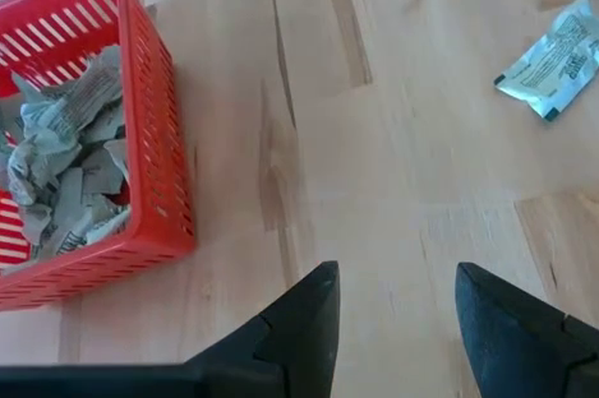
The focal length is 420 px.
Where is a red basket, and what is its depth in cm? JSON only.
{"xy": [32, 36], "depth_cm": 21.3}
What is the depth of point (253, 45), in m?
0.234
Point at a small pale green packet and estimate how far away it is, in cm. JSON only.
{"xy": [554, 69], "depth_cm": 18.4}
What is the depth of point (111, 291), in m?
0.198
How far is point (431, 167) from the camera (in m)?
0.187
